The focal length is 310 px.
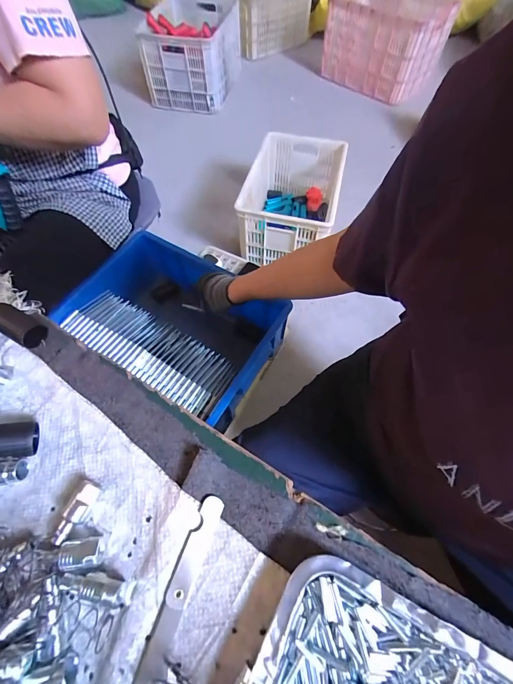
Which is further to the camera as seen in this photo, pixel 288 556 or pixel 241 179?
pixel 241 179

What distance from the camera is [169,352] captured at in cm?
61.4

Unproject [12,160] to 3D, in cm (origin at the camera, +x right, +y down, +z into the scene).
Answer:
(-49.8, -37.0, 62.5)

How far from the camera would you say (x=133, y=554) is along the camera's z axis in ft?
0.902

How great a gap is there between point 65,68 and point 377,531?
2.940 feet

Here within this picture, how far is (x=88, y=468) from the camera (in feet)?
1.020

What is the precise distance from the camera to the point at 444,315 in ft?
0.776

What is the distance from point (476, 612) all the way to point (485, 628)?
0.41 inches

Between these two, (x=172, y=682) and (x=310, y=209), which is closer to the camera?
(x=172, y=682)

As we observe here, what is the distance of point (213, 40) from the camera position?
161.7cm

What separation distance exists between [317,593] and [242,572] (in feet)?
0.210

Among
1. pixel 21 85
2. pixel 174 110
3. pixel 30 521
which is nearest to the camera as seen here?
pixel 30 521

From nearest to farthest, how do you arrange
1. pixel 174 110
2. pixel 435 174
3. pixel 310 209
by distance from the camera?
pixel 435 174 < pixel 310 209 < pixel 174 110

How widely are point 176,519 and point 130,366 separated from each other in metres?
0.369

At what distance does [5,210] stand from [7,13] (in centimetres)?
27.5

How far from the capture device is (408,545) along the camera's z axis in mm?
513

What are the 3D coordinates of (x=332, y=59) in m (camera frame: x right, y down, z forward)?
(0.473, -1.761, 1.910)

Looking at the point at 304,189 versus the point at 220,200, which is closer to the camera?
the point at 304,189

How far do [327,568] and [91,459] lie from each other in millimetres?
245

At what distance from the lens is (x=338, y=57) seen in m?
1.882

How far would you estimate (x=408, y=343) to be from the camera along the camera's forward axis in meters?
0.277

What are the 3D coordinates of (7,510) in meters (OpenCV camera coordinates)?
(-0.242, 0.163, 0.297)

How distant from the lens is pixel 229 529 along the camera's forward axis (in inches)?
11.13
